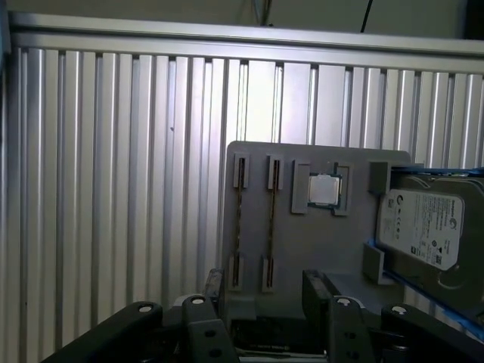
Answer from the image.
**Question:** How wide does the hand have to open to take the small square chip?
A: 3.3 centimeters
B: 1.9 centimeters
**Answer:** A

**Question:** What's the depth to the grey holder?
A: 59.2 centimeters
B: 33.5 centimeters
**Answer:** B

